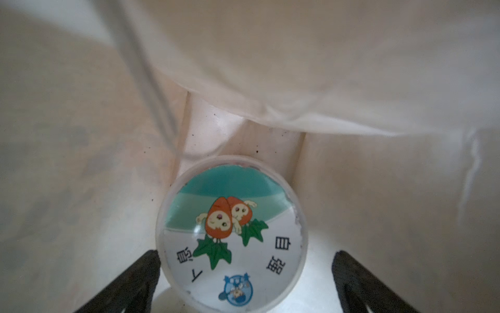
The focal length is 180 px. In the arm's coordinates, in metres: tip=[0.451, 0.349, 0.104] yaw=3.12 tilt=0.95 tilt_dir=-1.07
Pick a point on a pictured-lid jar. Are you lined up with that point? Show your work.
Pictured-lid jar: at (232, 233)
Spot straight below the gripper: (245, 257)
Gap right in the picture ≈ -0.005 m
Gap up in the picture ≈ 0.011 m
Picture right, in the arm's axes = (cos(yaw), sin(yaw)) = (cos(3.12), sin(3.12)) = (-1.000, 0.022)
Picture up, in the arm's axes = (-sin(yaw), cos(yaw)) = (-0.022, -1.000)
Move = gap right · picture right + gap up · picture up = -0.005 · (-1.000, 0.022) + 0.011 · (-0.022, -1.000) = (0.005, -0.011) m
New position = tip + move = (0.451, 0.349) + (0.005, -0.011) = (0.456, 0.338) m
Distance to move = √(0.005² + (-0.011)²) = 0.012 m
Lined up (within 0.02 m)? 0.012 < 0.02, so yes
